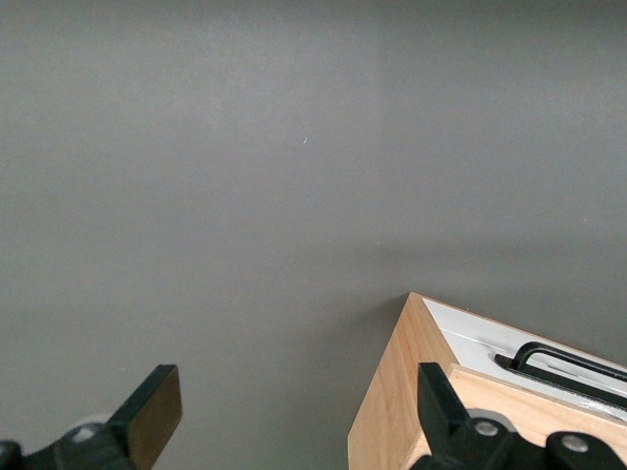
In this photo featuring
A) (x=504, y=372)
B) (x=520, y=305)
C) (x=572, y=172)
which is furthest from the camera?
(x=520, y=305)

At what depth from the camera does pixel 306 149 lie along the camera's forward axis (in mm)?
541

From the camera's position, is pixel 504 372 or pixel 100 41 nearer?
pixel 504 372

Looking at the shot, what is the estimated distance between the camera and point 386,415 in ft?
1.61

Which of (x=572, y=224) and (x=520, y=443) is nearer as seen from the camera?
(x=520, y=443)

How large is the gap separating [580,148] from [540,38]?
15.0cm

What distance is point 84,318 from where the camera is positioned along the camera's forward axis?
0.61 m

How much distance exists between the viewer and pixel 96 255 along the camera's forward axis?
585 mm

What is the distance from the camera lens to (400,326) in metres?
0.56

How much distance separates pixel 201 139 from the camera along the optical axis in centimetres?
54.4

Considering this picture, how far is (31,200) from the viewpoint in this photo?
22.52 inches

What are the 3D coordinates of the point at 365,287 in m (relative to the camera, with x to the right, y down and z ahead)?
(0.073, 0.074, 0.578)

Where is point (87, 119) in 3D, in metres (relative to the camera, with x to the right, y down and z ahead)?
(-0.298, -0.153, 0.545)

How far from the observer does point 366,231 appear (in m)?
0.56

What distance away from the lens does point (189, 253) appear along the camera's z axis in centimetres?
57.8

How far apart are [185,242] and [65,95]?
0.24 meters

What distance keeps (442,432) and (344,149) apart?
0.46m

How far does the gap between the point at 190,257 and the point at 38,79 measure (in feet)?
0.98

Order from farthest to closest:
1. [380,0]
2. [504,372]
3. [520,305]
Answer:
1. [520,305]
2. [380,0]
3. [504,372]

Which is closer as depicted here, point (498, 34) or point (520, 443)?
point (520, 443)

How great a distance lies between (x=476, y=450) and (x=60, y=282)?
2.113 ft

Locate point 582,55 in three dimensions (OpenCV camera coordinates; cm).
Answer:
(33.9, -22.7, 50.1)

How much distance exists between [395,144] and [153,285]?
39.2 centimetres
